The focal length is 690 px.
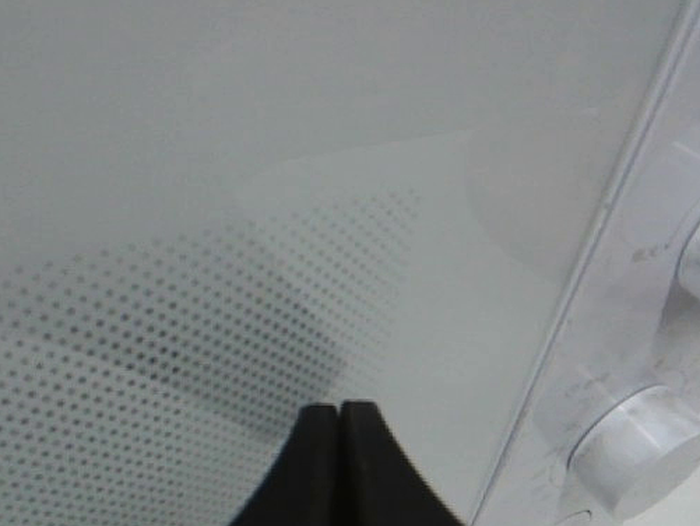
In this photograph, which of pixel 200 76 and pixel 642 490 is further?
pixel 642 490

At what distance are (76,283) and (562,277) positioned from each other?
0.116 meters

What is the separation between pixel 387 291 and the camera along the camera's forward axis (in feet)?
0.447

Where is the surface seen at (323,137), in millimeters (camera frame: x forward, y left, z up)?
(108, 4, 20)

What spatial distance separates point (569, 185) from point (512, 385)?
2.41 inches

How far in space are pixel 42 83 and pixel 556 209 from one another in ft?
0.359

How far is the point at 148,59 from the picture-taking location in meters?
0.086

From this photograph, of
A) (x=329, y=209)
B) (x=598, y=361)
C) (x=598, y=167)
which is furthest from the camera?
(x=598, y=361)

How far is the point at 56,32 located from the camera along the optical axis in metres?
0.079

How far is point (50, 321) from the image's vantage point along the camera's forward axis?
98mm

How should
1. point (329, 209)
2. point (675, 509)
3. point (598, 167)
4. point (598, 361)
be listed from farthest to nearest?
1. point (675, 509)
2. point (598, 361)
3. point (598, 167)
4. point (329, 209)

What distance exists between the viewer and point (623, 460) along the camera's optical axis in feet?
0.722

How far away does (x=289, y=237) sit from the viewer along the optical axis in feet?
0.375

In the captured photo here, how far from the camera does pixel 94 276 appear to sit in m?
0.098

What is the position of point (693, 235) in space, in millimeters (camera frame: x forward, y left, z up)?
(189, -92, 7)

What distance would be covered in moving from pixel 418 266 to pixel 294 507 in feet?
0.212

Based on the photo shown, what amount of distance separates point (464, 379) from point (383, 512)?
0.092 meters

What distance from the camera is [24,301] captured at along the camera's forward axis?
0.310 ft

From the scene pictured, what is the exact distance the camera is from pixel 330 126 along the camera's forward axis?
10.7 centimetres

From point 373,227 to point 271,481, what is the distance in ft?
0.168

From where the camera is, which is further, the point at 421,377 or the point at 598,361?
the point at 598,361

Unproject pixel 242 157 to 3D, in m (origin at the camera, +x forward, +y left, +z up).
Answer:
(0.101, 0.016, 0.016)

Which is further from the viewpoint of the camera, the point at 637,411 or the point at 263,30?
the point at 637,411
